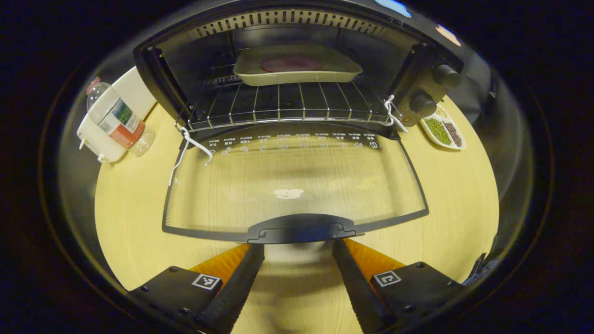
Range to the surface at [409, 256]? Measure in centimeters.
13.5 cm
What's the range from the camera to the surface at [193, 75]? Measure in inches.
5.5 in
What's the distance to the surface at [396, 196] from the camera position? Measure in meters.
0.170 m
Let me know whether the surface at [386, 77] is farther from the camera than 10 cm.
yep
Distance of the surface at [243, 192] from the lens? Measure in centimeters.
17.1 cm
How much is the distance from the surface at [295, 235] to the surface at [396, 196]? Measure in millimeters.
142 mm
